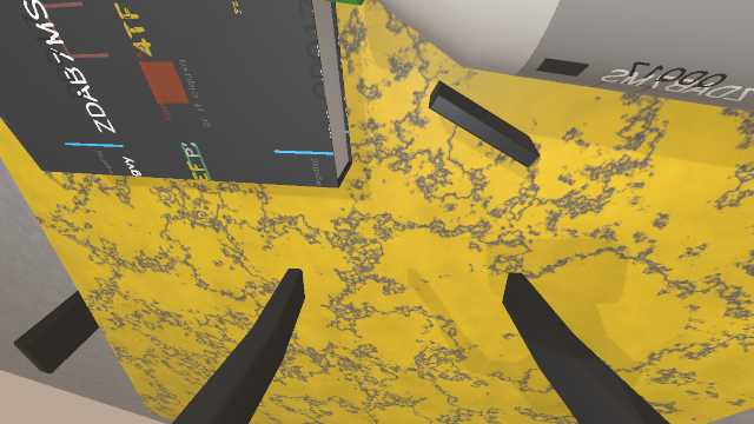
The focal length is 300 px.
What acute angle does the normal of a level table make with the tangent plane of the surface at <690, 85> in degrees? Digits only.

41

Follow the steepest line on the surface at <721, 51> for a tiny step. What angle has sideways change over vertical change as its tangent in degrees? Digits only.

66

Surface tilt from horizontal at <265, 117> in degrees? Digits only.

0

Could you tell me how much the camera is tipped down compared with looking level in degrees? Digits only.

53

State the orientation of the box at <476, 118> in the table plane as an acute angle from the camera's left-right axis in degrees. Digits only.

27

